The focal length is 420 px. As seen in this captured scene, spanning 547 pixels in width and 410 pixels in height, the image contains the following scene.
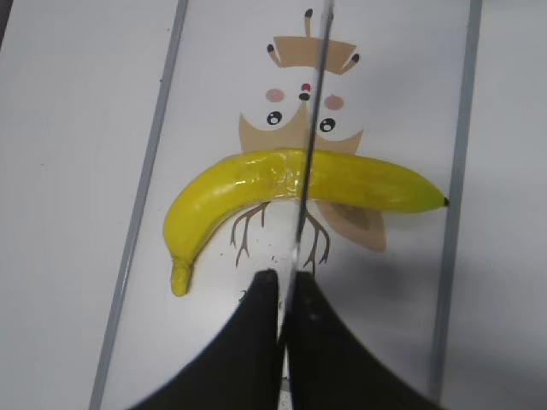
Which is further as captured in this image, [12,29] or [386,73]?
[12,29]

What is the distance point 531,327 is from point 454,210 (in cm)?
8.4

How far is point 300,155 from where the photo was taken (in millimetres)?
256

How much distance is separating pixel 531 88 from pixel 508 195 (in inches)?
2.83

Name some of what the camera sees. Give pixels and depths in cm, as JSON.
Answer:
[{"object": "blade", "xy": [309, 145], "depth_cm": 25.8}]

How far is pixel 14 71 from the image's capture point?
0.32m

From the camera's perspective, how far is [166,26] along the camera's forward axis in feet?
1.01

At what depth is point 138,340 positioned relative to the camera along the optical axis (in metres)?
0.29

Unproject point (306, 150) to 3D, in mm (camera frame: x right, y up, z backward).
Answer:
(20, 27, -265)

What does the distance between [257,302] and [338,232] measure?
0.18 meters

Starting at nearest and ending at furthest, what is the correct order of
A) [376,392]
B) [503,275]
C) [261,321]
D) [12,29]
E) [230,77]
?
[376,392] < [261,321] < [503,275] < [230,77] < [12,29]

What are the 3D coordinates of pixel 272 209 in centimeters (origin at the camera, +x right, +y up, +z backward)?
(-0.2, -1.1, -28.3)

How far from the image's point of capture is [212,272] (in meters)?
0.28

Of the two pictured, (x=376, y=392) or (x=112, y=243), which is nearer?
(x=376, y=392)

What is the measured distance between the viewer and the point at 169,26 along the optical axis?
30.7 centimetres

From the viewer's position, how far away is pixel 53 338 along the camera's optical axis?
11.70 inches

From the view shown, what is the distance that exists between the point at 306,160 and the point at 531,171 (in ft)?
0.48

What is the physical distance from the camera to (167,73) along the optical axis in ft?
0.99
